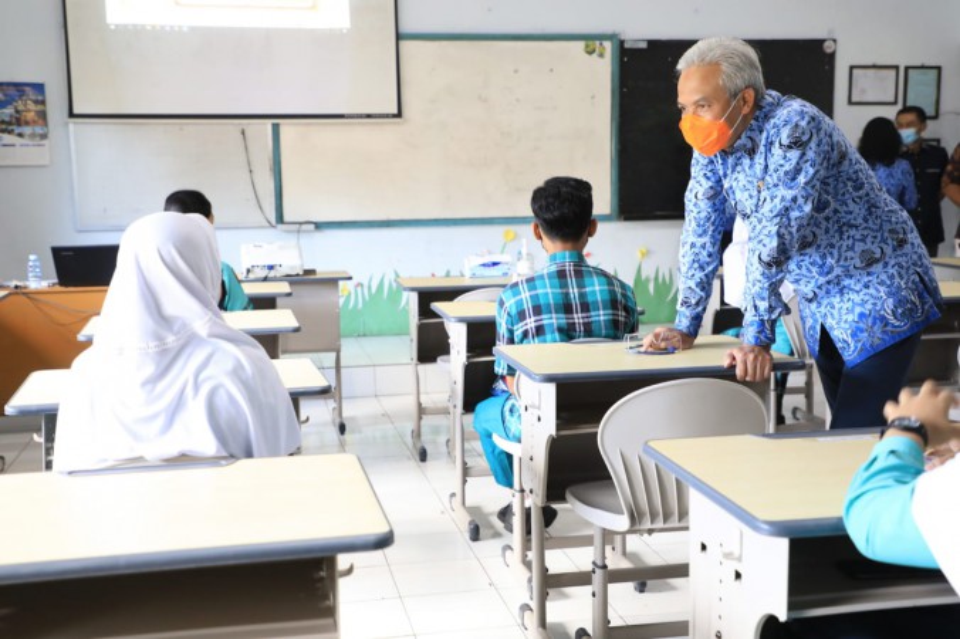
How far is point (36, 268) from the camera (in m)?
5.539
